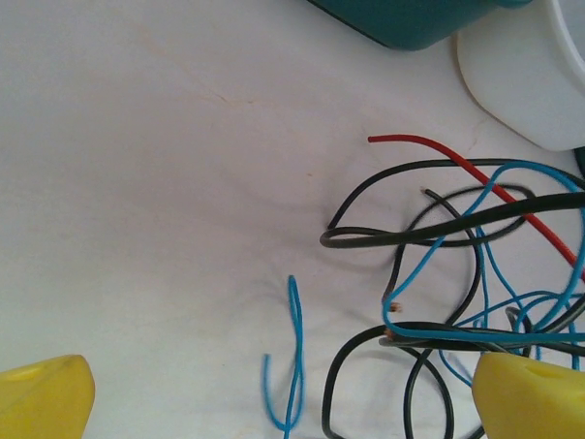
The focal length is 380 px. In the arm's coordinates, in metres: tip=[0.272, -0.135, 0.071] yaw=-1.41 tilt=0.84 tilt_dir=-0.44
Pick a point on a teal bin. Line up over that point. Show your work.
Teal bin: pixel (405, 24)
Where the gripper would land: (201, 354)
Error right in the picture ≈ 0.094 m
Error up in the picture ≈ 0.159 m
Picture right, in the arm's axes = (cos(yaw), sin(yaw)) = (cos(-1.41), sin(-1.41)) = (0.160, -0.987)
Picture up, in the arm's axes = (-sin(yaw), cos(yaw)) = (0.987, 0.160)
Move = error right × picture right + error up × picture up = 0.094 × (0.160, -0.987) + 0.159 × (0.987, 0.160) = (0.172, -0.067) m
Target = tip + move = (0.272, -0.135) + (0.172, -0.067) = (0.444, -0.202) m
Length of the move = √(0.172² + (-0.067)²) = 0.185 m
Lined up before moving (within 0.02 m)? 0.185 ≥ 0.02, so no
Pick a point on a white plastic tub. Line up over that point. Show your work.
White plastic tub: pixel (519, 55)
Where the gripper would land: (201, 354)
Error right in the picture ≈ 0.167 m
Error up in the picture ≈ 0.157 m
Picture right, in the arm's axes = (cos(yaw), sin(yaw)) = (cos(-1.41), sin(-1.41)) = (0.160, -0.987)
Picture up, in the arm's axes = (-sin(yaw), cos(yaw)) = (0.987, 0.160)
Move = error right × picture right + error up × picture up = 0.167 × (0.160, -0.987) + 0.157 × (0.987, 0.160) = (0.182, -0.140) m
Target = tip + move = (0.272, -0.135) + (0.182, -0.140) = (0.454, -0.275) m
Length of the move = √(0.182² + (-0.140)²) = 0.230 m
Lined up before moving (within 0.02 m)? 0.230 ≥ 0.02, so no
